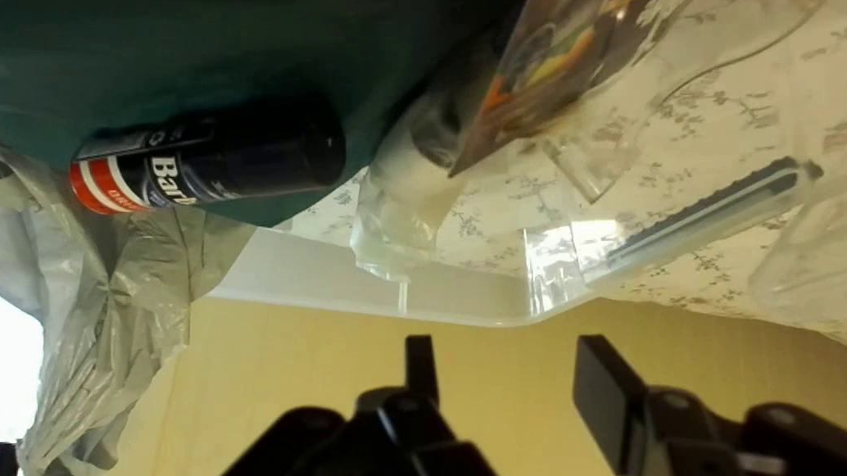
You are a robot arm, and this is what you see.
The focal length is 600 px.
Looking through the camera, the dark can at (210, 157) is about 24.0 centimeters away.
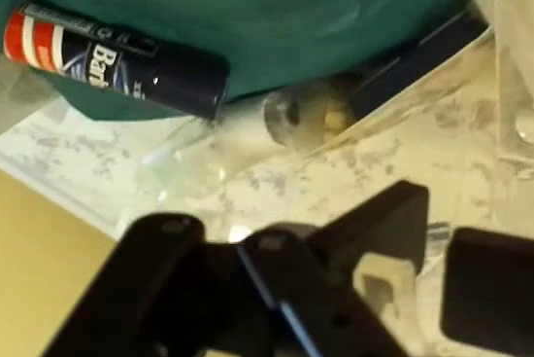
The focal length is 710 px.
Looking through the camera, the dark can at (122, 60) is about 39.6 centimeters away.
